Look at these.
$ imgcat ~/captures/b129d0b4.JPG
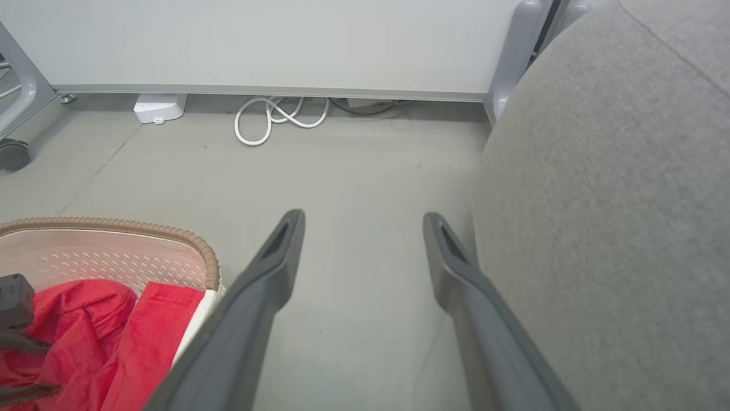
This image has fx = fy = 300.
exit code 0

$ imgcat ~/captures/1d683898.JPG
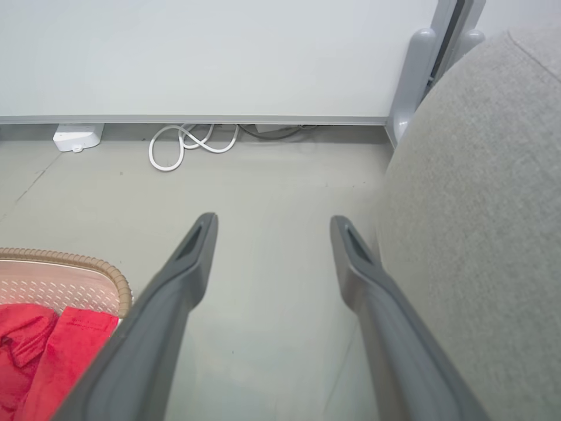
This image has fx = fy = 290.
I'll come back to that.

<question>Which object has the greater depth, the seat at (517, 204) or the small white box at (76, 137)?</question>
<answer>The small white box.</answer>
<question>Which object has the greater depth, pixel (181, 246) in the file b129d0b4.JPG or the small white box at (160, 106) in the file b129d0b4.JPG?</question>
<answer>The small white box at (160, 106) in the file b129d0b4.JPG.</answer>
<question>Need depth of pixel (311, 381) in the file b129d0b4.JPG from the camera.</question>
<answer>About 34.8 centimeters.</answer>
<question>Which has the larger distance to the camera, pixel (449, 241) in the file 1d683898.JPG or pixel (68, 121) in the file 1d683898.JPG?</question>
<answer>Pixel (68, 121) in the file 1d683898.JPG.</answer>
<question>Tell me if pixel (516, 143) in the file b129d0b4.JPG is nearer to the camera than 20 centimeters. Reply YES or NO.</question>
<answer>NO.</answer>
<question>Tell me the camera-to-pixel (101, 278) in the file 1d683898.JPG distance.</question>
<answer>About 28.3 centimeters.</answer>
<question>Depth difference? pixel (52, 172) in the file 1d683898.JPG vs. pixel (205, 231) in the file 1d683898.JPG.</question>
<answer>About 50.5 centimeters.</answer>
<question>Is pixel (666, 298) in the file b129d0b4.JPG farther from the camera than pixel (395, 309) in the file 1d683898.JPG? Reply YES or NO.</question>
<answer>YES.</answer>
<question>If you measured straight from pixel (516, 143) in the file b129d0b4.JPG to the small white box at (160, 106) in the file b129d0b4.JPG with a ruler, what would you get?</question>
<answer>About 70.7 centimeters.</answer>
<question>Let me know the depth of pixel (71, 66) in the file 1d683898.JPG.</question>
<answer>About 51.6 centimeters.</answer>
